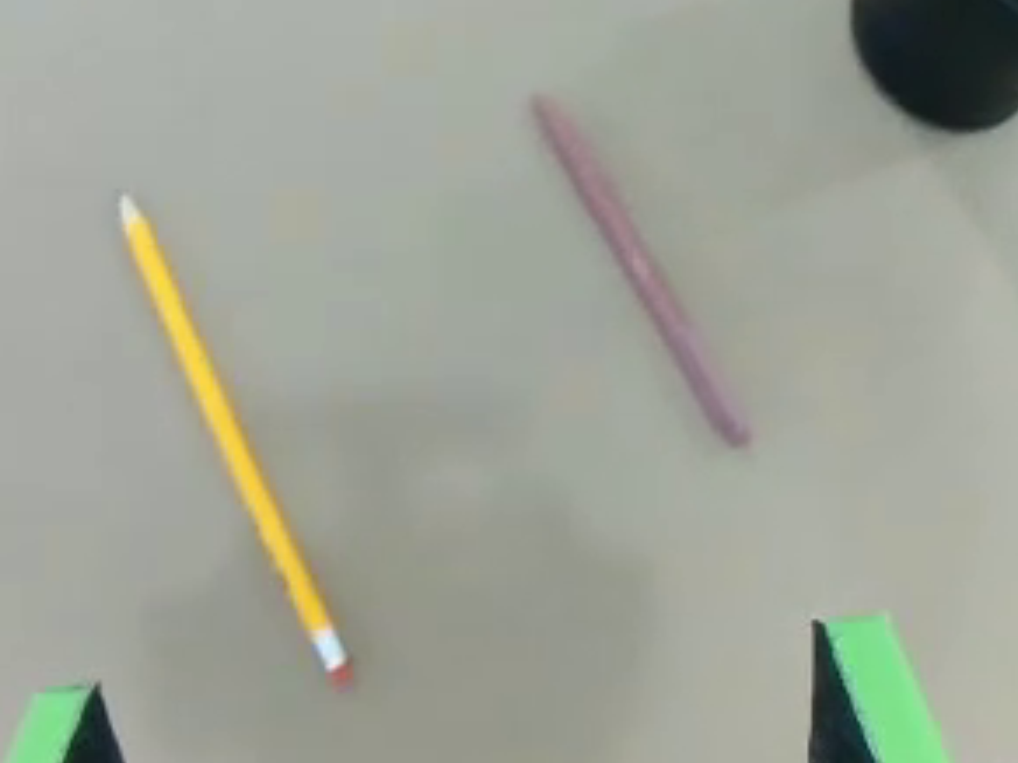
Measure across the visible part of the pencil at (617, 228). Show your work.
Real size ≈ 14.4 cm
Endpoints: (541, 95), (743, 447)
Size in pixels = √((743 - 541)² + (447 - 95)²) = 406 px
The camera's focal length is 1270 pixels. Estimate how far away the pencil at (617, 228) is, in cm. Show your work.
Distance = focal length · real size / size in pixels = 1270 · 14.4 / 406 = 45.0 cm
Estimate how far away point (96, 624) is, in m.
0.417
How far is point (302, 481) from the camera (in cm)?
42.8
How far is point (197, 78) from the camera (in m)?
0.450
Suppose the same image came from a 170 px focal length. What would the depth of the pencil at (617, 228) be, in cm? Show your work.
Distance = focal length · real size / size in pixels = 170 · 14.4 / 406 = 6.0 cm
